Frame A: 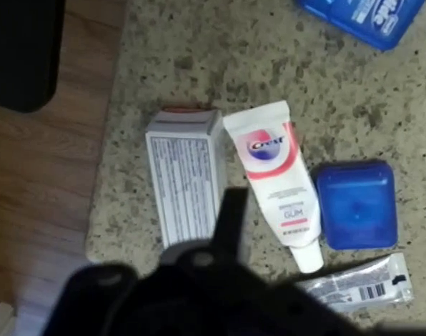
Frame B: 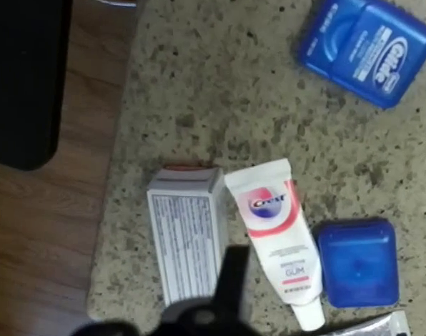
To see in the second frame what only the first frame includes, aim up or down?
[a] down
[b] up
a
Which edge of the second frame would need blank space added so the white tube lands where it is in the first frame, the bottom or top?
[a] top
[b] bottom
b
